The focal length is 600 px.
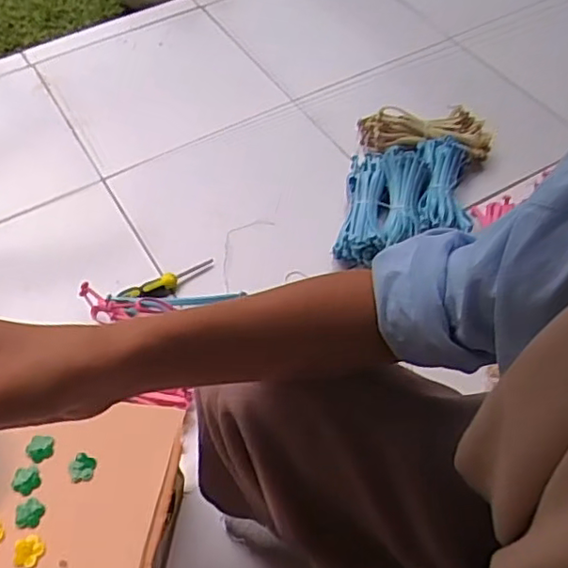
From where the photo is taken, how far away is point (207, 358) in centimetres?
31.7

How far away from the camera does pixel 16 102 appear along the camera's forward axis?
47.52 inches

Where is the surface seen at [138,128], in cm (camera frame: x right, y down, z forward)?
(-34.4, -36.8, 143.1)

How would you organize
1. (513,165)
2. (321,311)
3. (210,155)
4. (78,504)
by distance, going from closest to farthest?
(321,311) < (78,504) < (513,165) < (210,155)

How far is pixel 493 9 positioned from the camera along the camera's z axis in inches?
52.34

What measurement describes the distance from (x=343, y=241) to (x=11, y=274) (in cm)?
163.1

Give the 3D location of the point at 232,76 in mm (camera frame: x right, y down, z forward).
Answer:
(-122, -494, 1441)

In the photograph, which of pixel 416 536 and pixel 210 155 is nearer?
pixel 416 536

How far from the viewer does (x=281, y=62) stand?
145.8 cm

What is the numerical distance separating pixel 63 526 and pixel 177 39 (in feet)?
3.476

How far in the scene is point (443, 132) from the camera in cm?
99.5

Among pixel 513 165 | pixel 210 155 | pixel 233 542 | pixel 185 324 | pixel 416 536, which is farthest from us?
pixel 210 155

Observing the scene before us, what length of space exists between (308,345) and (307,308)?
2.2cm

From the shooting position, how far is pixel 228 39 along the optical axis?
135.6 centimetres

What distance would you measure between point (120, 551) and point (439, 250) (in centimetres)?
34.1

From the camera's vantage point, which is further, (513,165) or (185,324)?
(513,165)

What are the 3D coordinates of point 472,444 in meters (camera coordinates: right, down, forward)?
(0.103, 0.088, 0.331)

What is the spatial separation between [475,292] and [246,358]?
12.9cm

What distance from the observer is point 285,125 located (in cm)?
113.5

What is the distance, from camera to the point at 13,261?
2.089 metres

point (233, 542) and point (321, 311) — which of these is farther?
point (233, 542)

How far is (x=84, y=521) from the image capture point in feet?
1.616

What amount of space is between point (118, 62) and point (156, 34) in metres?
0.099
